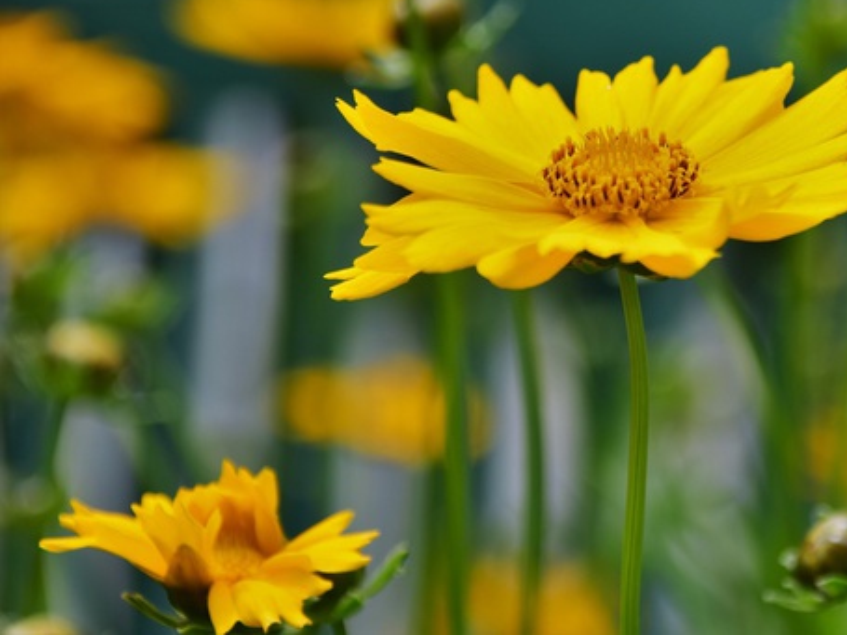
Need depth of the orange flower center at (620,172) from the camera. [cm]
25.7 cm
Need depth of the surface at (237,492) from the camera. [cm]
25.4 cm
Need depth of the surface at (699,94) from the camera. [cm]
26.3 cm
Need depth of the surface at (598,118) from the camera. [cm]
26.4 cm
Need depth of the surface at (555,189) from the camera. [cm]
25.8 cm
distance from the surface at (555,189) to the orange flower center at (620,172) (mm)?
7 mm
